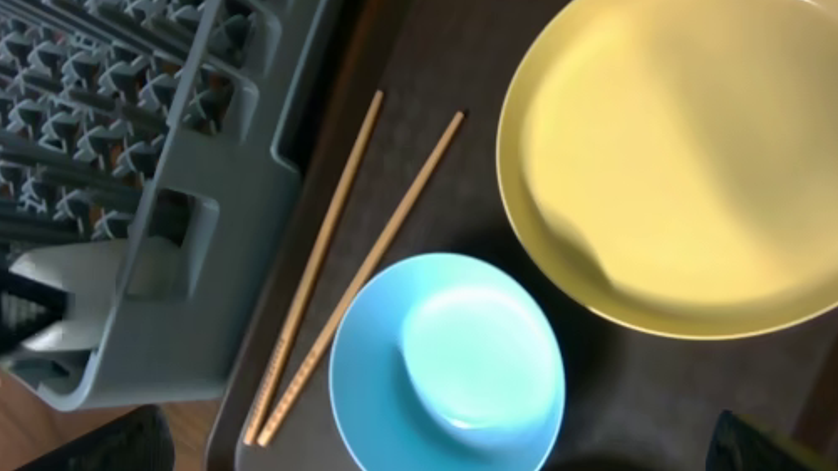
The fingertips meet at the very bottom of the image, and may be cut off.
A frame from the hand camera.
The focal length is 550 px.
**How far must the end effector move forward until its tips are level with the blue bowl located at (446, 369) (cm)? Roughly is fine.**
Approx. 18 cm

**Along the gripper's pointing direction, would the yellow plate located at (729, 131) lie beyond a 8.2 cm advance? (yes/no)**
Yes

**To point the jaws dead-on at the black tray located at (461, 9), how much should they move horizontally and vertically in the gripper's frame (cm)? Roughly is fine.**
Right by 2 cm and up by 7 cm

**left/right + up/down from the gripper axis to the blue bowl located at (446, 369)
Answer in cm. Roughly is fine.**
Right by 1 cm and down by 11 cm

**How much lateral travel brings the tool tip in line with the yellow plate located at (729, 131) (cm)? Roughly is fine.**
Right by 14 cm

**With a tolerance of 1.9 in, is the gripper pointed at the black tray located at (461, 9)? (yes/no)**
No

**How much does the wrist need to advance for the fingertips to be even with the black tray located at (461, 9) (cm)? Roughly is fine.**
Approx. 29 cm

